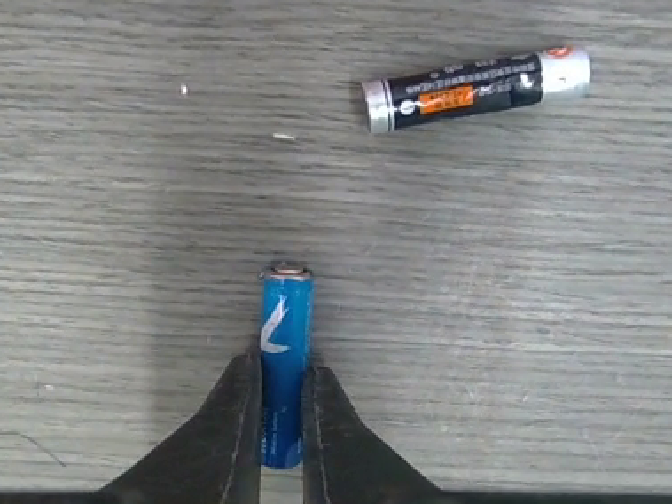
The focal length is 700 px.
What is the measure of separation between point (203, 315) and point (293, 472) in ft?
0.137

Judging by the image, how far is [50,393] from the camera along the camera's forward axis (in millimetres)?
148

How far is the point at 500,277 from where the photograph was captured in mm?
149

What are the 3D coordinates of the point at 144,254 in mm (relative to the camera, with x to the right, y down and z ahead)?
(-40, 1, 144)

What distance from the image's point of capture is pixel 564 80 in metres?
0.134

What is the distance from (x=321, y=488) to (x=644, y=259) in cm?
10.0

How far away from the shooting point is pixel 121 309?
0.145m

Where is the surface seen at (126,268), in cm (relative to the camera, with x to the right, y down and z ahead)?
(-4.4, 0.4, 14.4)

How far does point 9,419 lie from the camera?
0.148 metres

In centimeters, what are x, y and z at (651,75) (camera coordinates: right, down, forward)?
(6.3, -3.5, 14.4)

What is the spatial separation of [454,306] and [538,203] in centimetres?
2.7

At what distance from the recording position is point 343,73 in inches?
5.51

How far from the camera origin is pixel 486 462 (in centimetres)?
15.7

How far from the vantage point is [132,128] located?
13.9cm

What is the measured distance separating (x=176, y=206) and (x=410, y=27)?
0.192ft

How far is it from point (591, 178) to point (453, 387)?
5.3 cm

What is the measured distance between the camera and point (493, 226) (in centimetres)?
14.7
